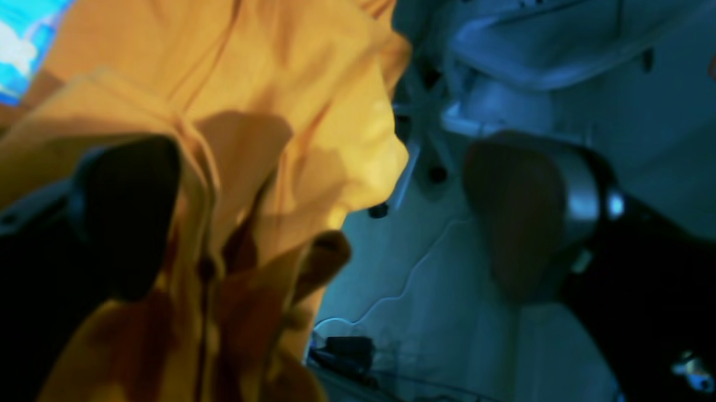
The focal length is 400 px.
> distance from camera to the surface at (484, 95)? (in m)
around 1.08 m
> Would you say the surface at (262, 131) lies more than 0.13 m from where the camera is?
yes
> Work out whether the surface at (336, 315) or the surface at (664, 174) is the more distant one.
the surface at (664, 174)
